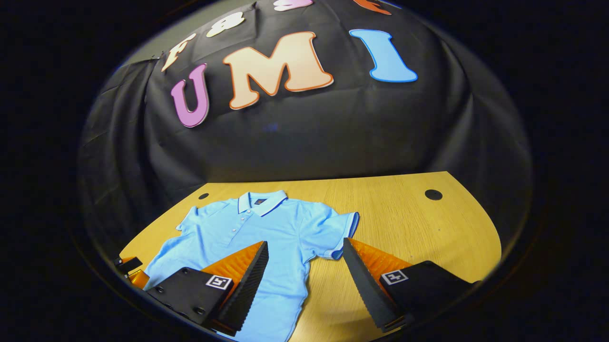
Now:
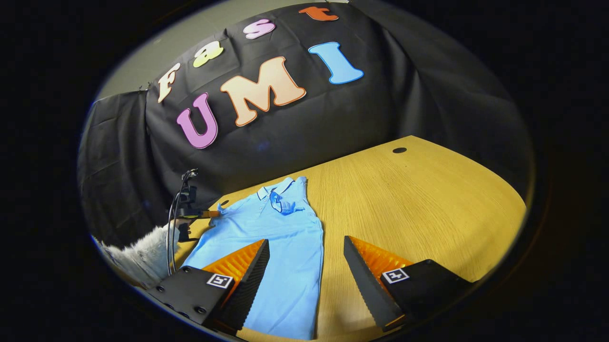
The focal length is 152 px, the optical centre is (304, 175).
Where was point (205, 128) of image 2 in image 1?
[196, 104]
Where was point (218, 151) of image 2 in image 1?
[206, 134]
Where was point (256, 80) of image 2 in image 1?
[269, 55]
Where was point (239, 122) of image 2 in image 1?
[234, 104]
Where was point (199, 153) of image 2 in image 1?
[187, 132]
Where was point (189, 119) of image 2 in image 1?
[182, 92]
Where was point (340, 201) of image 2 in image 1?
[331, 270]
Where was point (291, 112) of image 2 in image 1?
[306, 103]
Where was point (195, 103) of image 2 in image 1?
[191, 75]
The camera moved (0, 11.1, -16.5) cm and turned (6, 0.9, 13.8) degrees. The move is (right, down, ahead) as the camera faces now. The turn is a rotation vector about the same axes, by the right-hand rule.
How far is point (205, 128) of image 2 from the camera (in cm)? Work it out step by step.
Match in image 1: (196, 104)
Lens distortion: too large to triangulate
Depth by eye ≈ 62.9 cm
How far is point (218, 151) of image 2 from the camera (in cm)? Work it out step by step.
Match in image 1: (206, 134)
Lens distortion: too large to triangulate
Depth by eye ≈ 69.0 cm
